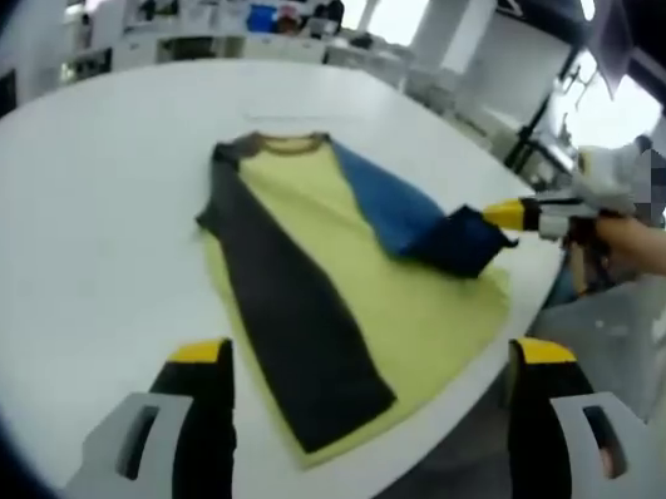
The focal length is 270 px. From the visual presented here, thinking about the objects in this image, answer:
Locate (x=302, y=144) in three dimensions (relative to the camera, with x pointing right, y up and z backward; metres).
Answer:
(-0.055, 0.178, -0.432)

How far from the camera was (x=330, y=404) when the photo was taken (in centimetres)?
18.3

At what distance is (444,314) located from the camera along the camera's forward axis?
0.892 ft

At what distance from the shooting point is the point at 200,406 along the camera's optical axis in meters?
0.074

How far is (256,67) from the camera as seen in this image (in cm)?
75.7

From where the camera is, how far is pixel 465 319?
0.272 m

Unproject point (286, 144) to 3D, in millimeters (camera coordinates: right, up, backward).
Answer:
(-81, 173, -420)

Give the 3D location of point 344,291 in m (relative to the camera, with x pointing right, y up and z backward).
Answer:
(0.011, -0.042, -0.264)

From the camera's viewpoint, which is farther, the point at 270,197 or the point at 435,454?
the point at 270,197

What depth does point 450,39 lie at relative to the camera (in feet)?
9.336

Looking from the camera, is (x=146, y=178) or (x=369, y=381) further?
(x=146, y=178)

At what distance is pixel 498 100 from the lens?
145.68 inches

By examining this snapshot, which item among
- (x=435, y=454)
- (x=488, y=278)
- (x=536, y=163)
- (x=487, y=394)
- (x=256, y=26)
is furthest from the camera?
(x=536, y=163)

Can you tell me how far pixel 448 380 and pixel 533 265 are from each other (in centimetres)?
31.3

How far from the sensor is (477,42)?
2.979 meters

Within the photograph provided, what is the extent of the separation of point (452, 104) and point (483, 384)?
11.339ft

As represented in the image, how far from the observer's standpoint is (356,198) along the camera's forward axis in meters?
0.361

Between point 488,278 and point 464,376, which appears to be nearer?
point 464,376

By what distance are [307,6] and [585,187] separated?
629.8cm

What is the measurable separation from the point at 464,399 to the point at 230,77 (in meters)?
0.894

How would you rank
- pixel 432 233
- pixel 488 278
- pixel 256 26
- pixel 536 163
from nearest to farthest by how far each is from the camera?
pixel 432 233 < pixel 488 278 < pixel 256 26 < pixel 536 163

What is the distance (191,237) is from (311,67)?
3.258 ft

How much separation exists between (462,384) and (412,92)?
142.89 inches
